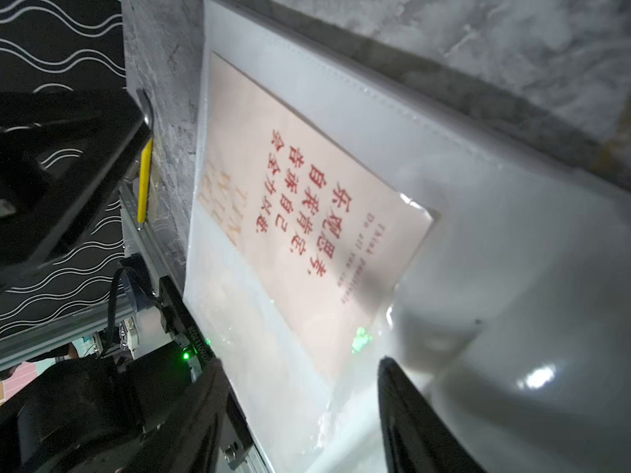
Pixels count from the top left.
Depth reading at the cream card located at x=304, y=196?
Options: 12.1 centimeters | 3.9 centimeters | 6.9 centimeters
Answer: 12.1 centimeters
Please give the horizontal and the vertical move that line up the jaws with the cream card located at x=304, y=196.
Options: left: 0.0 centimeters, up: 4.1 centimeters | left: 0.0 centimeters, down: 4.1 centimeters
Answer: left: 0.0 centimeters, up: 4.1 centimeters
